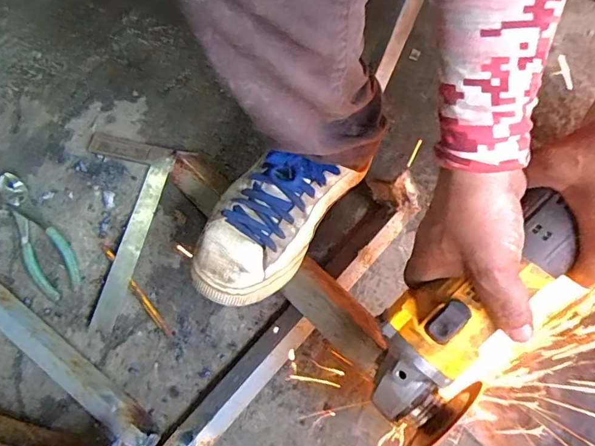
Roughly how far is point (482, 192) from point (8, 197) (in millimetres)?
547

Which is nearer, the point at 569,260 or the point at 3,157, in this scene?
the point at 569,260

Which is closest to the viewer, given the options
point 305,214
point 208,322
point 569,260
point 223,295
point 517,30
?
point 517,30

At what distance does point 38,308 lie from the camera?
506 mm

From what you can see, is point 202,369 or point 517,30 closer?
point 517,30

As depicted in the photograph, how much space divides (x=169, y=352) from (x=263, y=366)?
106 mm

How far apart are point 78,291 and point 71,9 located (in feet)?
1.651

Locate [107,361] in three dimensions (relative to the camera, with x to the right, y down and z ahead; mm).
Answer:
(-210, 153, 481)

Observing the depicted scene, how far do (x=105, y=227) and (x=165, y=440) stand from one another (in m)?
0.257

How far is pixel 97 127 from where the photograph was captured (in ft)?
1.994

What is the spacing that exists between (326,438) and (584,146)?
332 mm

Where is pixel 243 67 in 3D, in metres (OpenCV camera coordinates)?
(-0.037, -0.103, 0.298)

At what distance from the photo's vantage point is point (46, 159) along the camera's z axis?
589 mm

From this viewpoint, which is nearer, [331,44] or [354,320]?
[331,44]

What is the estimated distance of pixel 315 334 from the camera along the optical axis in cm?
50.0

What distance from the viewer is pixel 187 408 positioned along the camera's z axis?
18.30 inches

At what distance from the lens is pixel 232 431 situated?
0.460 m

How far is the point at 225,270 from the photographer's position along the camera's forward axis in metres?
0.410

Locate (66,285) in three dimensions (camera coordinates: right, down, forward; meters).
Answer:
(-0.276, 0.075, 0.512)

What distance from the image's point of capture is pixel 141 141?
23.52 inches

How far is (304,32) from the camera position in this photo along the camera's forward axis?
10.75 inches

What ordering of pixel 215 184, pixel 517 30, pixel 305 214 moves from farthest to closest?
pixel 215 184
pixel 305 214
pixel 517 30

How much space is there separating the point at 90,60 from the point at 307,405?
585mm
